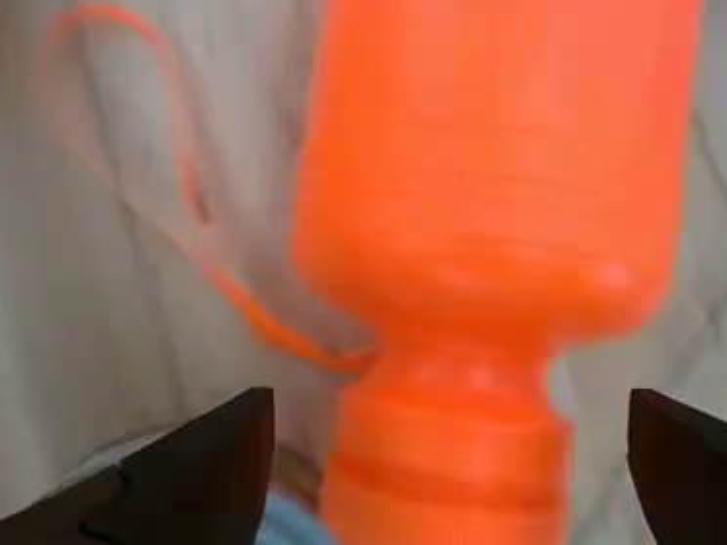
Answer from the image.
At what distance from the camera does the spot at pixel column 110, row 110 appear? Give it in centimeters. Somewhere near 15.5 cm.
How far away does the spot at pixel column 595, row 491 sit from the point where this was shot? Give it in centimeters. 16.5 cm.
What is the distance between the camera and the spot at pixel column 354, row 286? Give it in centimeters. Close to 10.4 cm.
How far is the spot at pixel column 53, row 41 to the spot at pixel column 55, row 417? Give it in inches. Straight line: 3.5 in.
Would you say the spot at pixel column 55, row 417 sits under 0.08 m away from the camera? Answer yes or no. no
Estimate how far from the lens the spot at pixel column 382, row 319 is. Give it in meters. Roughly 0.106 m from the viewpoint.
